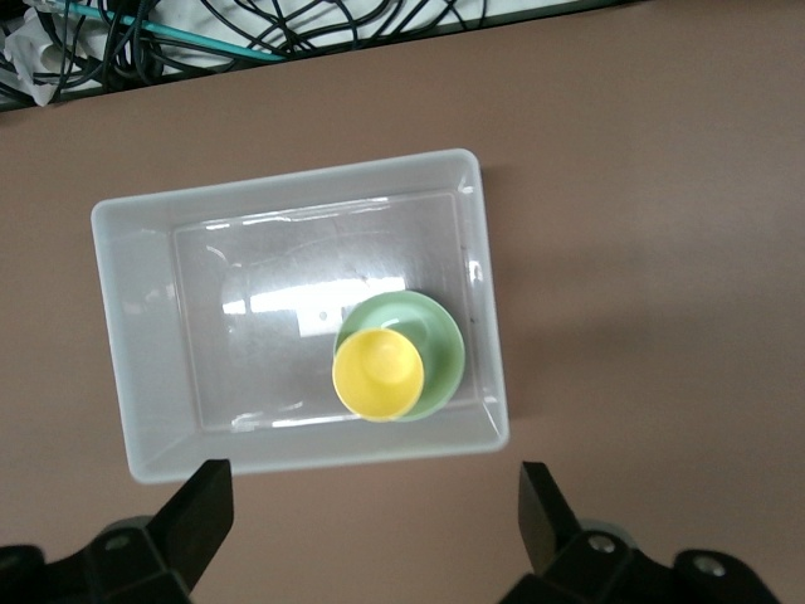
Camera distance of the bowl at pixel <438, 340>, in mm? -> Around 446 millimetres
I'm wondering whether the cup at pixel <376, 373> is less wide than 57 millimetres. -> No
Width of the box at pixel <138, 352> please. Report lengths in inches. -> Around 12.8 inches
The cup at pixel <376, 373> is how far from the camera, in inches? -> Around 16.3 inches
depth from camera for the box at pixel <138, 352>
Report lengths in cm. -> Around 43.7 centimetres
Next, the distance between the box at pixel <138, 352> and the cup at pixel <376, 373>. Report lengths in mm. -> Around 218 millimetres
